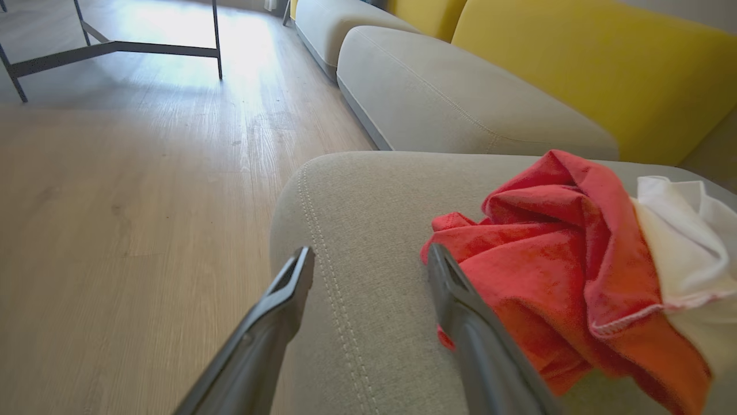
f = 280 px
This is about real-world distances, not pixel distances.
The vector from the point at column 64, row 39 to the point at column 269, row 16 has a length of 1680 mm.
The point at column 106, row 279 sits 523 mm from the camera.
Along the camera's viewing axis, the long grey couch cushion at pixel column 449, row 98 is 674 mm out.
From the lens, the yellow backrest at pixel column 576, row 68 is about 869 mm away.
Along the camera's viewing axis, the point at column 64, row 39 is 1321 mm out.
